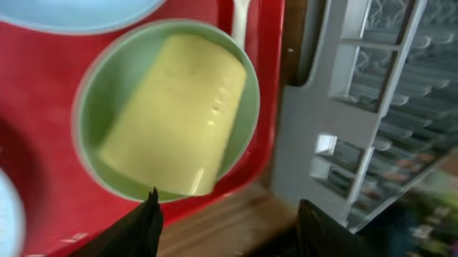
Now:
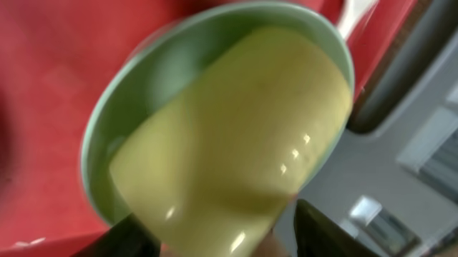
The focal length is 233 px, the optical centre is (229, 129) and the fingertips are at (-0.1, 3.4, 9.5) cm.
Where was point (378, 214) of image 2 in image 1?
[336, 143]
